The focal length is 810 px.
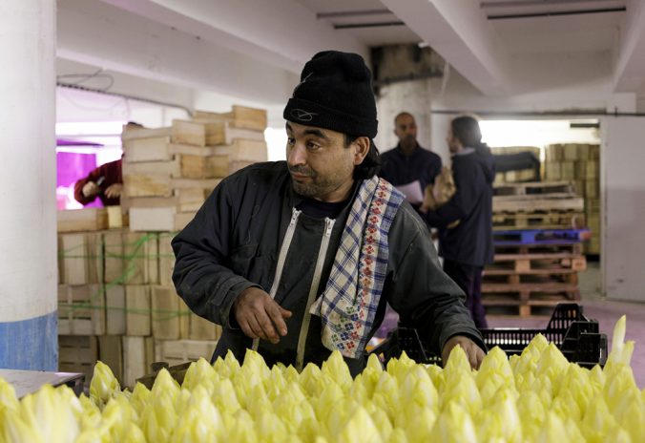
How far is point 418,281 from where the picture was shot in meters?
2.65

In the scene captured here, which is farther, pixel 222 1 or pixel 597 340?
pixel 222 1

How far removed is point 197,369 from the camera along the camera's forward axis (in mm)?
1847

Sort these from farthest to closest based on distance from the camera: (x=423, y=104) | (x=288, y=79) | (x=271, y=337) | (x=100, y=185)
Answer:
1. (x=288, y=79)
2. (x=423, y=104)
3. (x=100, y=185)
4. (x=271, y=337)

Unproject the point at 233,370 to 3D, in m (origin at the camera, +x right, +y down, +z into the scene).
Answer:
(-0.21, 0.35, 1.90)

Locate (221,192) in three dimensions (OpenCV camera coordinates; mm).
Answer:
(-336, -97, 2703)

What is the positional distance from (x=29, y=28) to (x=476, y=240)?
428 centimetres

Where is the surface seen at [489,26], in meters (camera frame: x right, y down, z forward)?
(2.10, -2.45, 10.16)

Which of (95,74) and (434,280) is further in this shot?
(95,74)

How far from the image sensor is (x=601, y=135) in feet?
38.1

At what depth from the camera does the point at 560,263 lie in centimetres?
1003

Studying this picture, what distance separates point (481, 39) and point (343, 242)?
7.09 metres

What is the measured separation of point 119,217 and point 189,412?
5.45 metres

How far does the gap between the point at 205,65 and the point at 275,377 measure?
1034 cm

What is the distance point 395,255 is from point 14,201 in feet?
6.96

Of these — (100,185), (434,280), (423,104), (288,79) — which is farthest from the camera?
(288,79)

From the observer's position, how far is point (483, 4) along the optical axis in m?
9.09

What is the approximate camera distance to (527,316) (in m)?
9.78

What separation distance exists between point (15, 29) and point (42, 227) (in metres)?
0.97

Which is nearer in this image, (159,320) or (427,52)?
(159,320)

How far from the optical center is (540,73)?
12383 millimetres

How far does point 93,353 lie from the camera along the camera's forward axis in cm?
639

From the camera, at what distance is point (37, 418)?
51.9 inches
